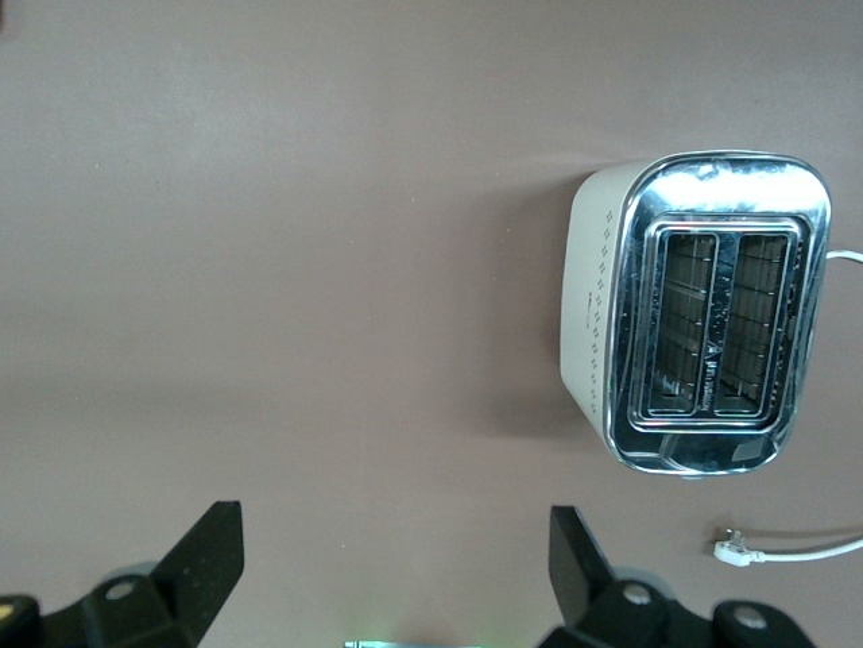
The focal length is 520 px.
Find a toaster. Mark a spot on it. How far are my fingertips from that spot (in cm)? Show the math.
Where the fingertips would meet: pixel (400, 516), depth ≈ 16.4 cm
Toaster: pixel (696, 250), depth ≈ 39.6 cm
Ahead = object depth - fingertip depth = 39.6 - 16.4 = 23.2 cm
Right of the fingertips ≈ 21.0 cm
Down from the fingertips ≈ -11.7 cm
Total distance = √(ahead² + right² + down²) = √(23.2² + 21.0² + (-11.7)²) = 33.4 cm
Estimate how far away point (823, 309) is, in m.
0.569
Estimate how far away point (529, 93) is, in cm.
52.2
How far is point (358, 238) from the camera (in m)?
0.553
